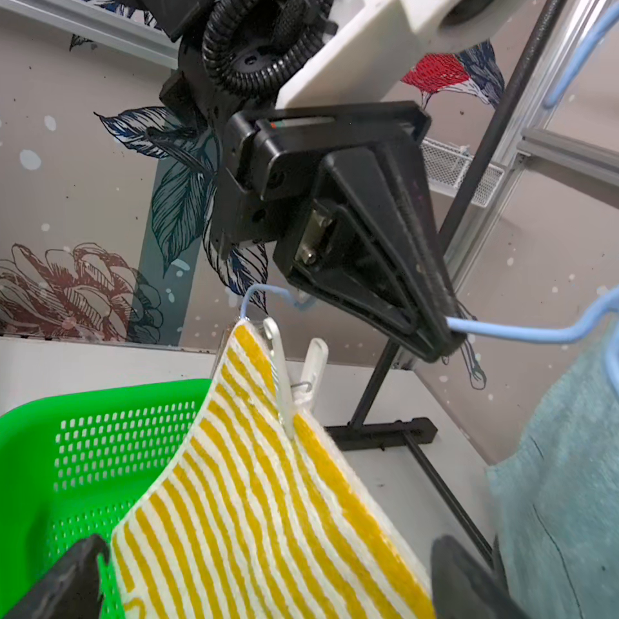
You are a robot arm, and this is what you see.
1. Would a person carrying the green basket at (12, 464) over to the striped towel at (253, 531) have to move it toward the right or the left side of the photo?
(A) right
(B) left
A
2. Would the fingertips end up short of the green basket at (12, 464) if the gripper moved forward exactly 40 cm?
(A) No
(B) Yes
A
3. Picture the gripper moving 20 cm forward the way it points: would its fingertips end up short of the striped towel at (253, 531)?
(A) Yes
(B) No
B
